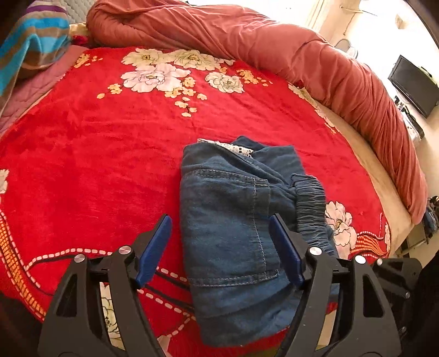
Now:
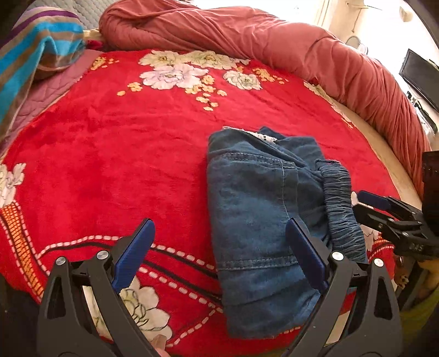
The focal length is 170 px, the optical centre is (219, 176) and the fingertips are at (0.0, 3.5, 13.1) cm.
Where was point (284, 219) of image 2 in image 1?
[253, 238]
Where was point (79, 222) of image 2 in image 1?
[59, 234]
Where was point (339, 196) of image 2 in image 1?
[312, 215]
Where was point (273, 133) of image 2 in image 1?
[251, 143]
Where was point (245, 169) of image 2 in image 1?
[216, 188]
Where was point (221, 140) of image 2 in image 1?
[194, 154]
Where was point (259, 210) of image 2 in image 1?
[229, 229]
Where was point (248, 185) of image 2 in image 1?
[219, 205]
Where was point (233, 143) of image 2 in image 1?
[207, 158]
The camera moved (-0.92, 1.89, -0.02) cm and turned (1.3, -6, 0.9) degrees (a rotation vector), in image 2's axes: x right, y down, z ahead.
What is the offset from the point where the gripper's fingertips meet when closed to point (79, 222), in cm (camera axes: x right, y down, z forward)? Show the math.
Same point in image 1: (59, 234)
Lens distortion: too large to triangulate
Estimated depth ~ 12.1 cm
Right of the camera ~ -13.8 cm
Down from the camera ~ 4.5 cm
From the fingertips = (right, down, depth) - fingertips = (-13.8, 4.5, 12.1) - (0.0, 3.5, 13.1) = (-13.8, 1.0, -1.0) cm
Is that point where the fingertips would close? no
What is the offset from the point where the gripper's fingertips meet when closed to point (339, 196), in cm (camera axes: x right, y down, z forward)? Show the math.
Same point in image 1: (312, 215)
Lens distortion: too large to triangulate
Estimated depth ~ 12.8 cm
Right of the camera ~ 11.2 cm
Down from the camera ~ 1.9 cm
From the fingertips = (right, down, depth) - fingertips = (11.2, 1.9, 12.8) - (0.0, 3.5, 13.1) = (11.2, -1.6, -0.3) cm
Is that point where the fingertips would close? no
